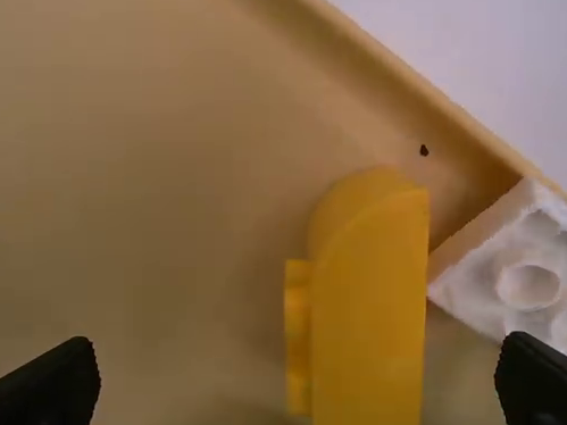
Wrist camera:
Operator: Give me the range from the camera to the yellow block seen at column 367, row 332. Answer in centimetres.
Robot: 7.7 cm
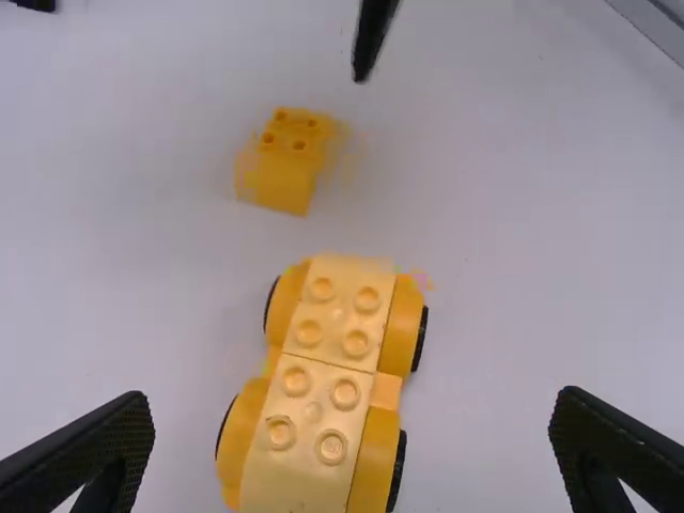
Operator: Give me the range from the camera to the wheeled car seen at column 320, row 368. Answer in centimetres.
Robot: 13.4 cm
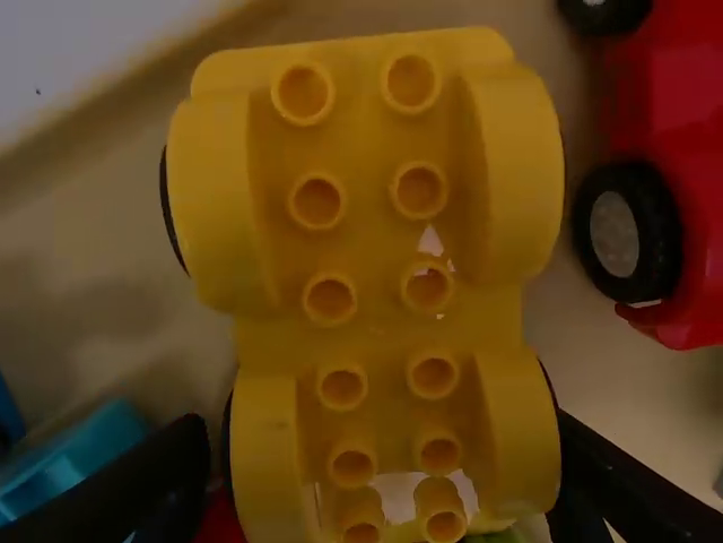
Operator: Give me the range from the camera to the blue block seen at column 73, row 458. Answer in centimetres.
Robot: 8.2 cm
